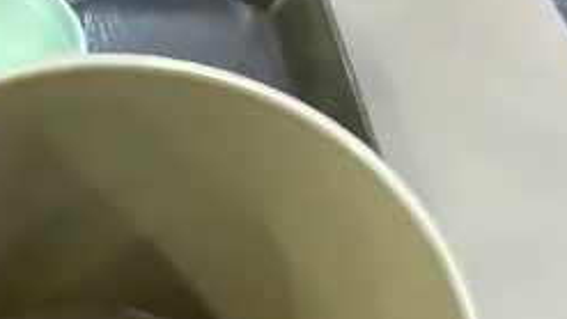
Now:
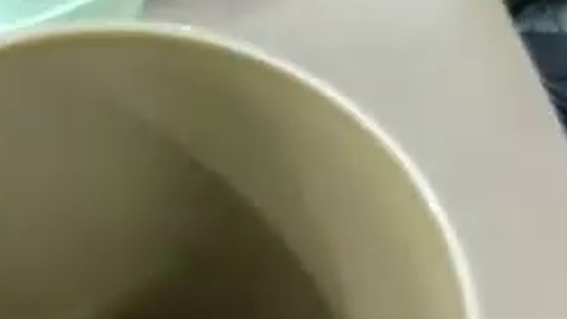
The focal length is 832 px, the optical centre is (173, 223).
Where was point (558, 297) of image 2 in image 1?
out of view
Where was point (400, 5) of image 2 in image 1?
out of view
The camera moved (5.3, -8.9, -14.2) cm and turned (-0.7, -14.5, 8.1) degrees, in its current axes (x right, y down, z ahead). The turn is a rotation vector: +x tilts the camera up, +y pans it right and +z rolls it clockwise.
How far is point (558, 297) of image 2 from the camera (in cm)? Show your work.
Match in image 1: out of view, so can't triangulate
Depth by eye ≈ 43.3 cm
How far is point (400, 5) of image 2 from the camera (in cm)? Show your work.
Match in image 1: out of view, so can't triangulate
Depth by eye ≈ 57.9 cm
